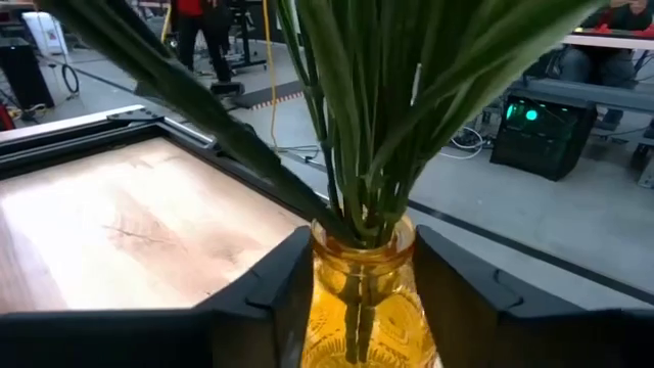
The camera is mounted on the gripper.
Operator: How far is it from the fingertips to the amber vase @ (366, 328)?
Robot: ~2.7 centimetres
